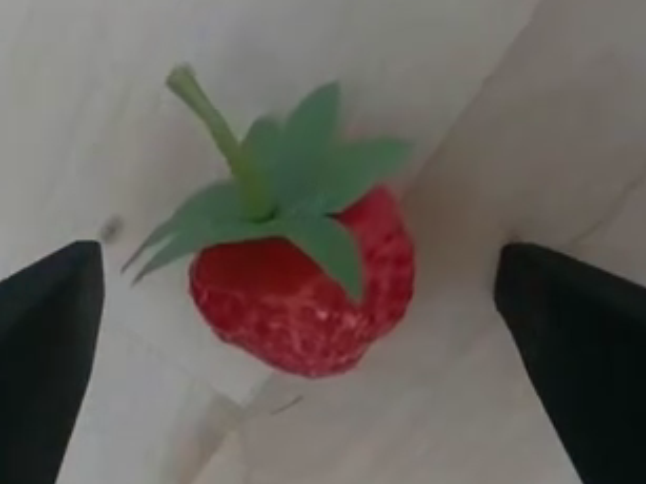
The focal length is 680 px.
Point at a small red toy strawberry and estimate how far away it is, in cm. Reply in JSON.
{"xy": [301, 272], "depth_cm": 9.1}
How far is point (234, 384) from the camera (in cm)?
11.9
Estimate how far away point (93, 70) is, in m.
0.11
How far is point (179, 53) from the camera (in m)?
0.11
